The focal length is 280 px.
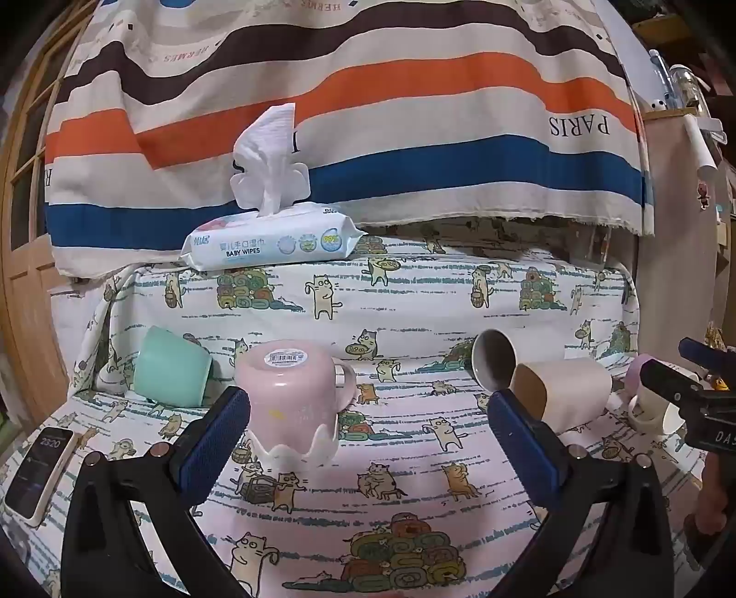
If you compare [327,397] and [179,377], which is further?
[179,377]

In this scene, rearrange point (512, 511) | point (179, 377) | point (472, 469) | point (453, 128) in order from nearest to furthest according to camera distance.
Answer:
point (512, 511)
point (472, 469)
point (179, 377)
point (453, 128)

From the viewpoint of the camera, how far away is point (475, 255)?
406 millimetres

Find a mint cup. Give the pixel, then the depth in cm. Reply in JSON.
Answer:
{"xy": [173, 373], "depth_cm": 25.9}

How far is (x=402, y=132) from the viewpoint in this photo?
1.076ft

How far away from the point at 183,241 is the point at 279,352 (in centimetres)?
26.0

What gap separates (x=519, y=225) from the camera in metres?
0.502

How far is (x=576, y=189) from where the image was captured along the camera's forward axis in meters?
0.337

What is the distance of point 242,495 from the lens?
0.168m

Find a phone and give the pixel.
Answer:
(39, 474)

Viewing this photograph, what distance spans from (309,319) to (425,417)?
17.0cm

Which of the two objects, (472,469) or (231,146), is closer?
(472,469)

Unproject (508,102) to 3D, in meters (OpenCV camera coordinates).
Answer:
(0.187, -0.269, 0.264)

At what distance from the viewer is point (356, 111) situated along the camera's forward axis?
31.8cm

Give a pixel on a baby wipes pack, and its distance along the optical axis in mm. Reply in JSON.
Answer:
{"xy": [272, 242], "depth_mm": 294}

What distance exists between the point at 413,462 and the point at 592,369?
0.674 ft

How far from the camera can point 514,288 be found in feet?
1.137

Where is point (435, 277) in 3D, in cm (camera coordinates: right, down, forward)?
(8.4, -3.7, 33.5)

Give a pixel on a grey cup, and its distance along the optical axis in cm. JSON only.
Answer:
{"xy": [495, 366], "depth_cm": 34.5}

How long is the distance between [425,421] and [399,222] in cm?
27.3

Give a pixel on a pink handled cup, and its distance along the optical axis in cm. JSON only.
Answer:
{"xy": [295, 400], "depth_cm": 18.7}

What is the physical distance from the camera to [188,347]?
292mm
